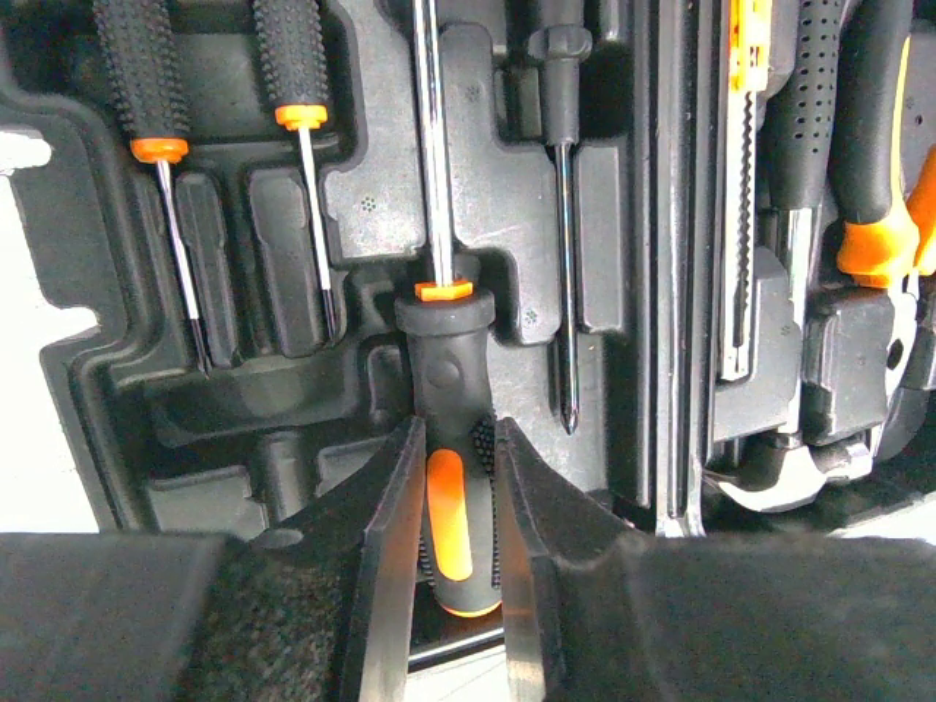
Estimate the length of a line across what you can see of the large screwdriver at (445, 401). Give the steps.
True size ≈ 14.0 cm
Edges: (439, 55), (450, 611)
Size in pixels = √((450 − 439)² + (611 − 55)²) = 556 px
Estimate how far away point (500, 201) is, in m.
0.137
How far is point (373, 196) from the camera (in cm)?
12.7
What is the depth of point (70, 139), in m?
0.107
